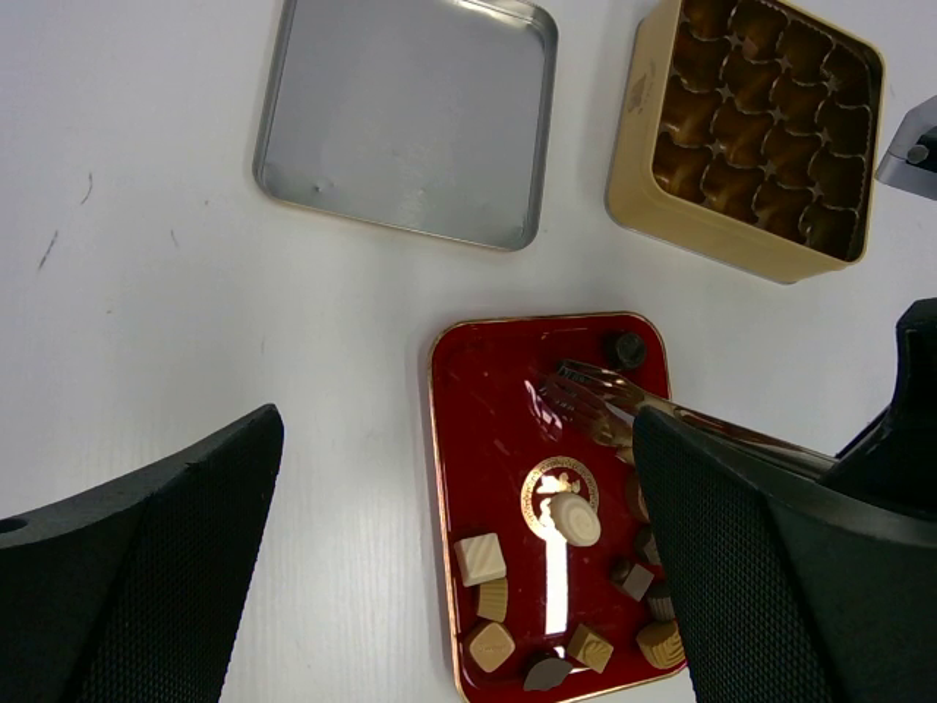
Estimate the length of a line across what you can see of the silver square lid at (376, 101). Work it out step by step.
Physical size ≈ 18.9 cm
Opposite edges: (268, 83), (548, 132)
Size in the image = √((548 − 268)² + (132 − 83)²) = 284 px
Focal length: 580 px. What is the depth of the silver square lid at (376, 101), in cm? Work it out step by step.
Distance from the camera = focal length × physical size ÷ size in the image = 580 × 18.9 ÷ 284 = 38.6 cm
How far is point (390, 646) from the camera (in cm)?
34.3
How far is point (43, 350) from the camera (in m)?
0.31
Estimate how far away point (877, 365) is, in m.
0.47
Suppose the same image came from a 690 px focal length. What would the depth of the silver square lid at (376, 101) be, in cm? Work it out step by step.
Distance from the camera = focal length × physical size ÷ size in the image = 690 × 18.9 ÷ 284 = 45.9 cm
